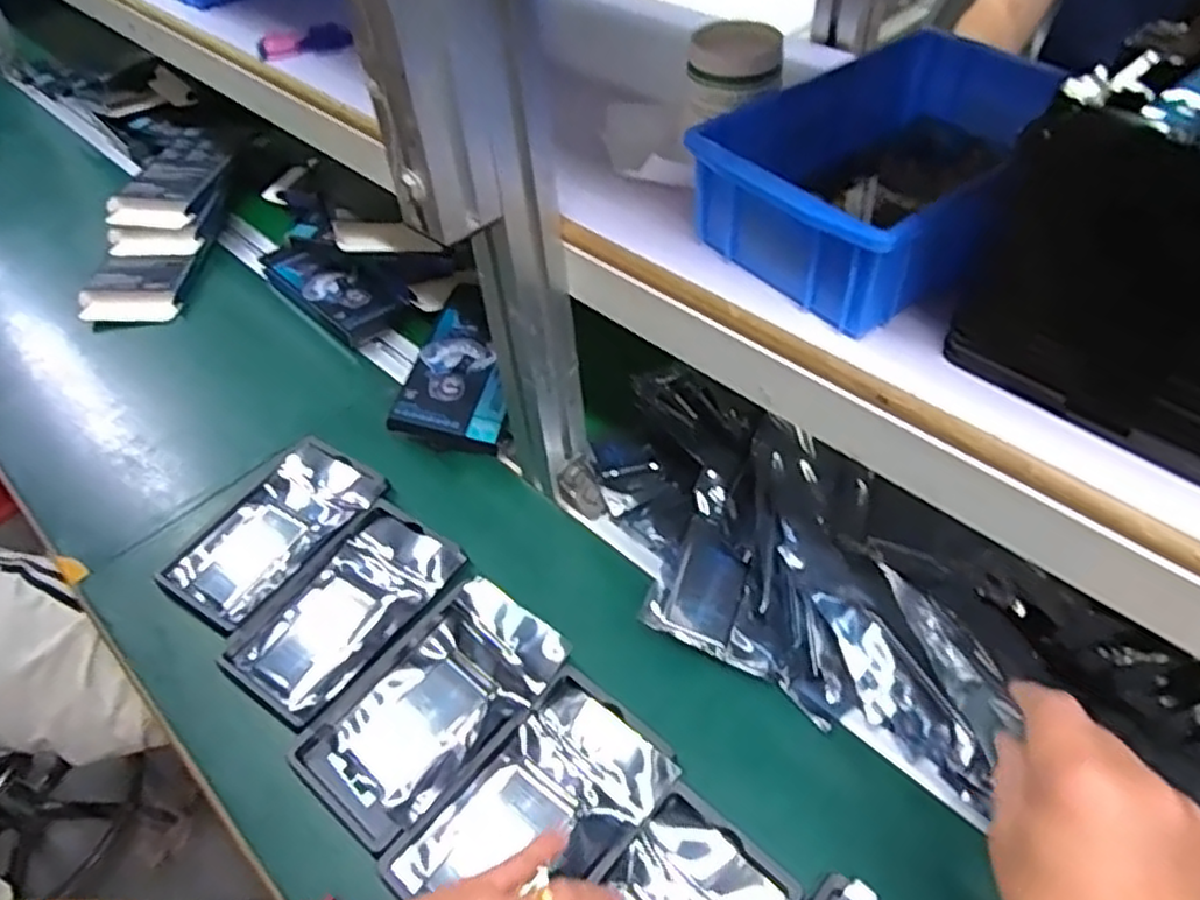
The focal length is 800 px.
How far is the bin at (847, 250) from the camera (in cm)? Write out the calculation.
Edges: (951, 33), (784, 295)
Physical size ≈ 16.8 cm
Size in the image = √((951 − 784)² + (295 − 33)²) = 311 px
Depth = focal length × physical size / size in the image = 800 × 16.8 / 311 = 43.2 cm
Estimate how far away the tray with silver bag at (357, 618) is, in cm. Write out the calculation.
Edges: (255, 696), (428, 531)
Physical size ≈ 16.8 cm
Size in the image = √((428 − 255)² + (696 − 531)²) = 239 px
Depth = focal length × physical size / size in the image = 800 × 16.8 / 239 = 56.2 cm
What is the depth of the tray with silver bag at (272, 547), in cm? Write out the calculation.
Edges: (192, 610), (349, 460)
Physical size ≈ 16.7 cm
Size in the image = √((349 − 192)² + (610 − 460)²) = 217 px
Depth = focal length × physical size / size in the image = 800 × 16.7 / 217 = 61.6 cm
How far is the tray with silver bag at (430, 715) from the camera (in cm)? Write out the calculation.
Edges: (332, 810), (529, 612)
Physical size ≈ 17.8 cm
Size in the image = √((529 − 332)² + (810 − 612)²) = 279 px
Depth = focal length × physical size / size in the image = 800 × 17.8 / 279 = 51.0 cm
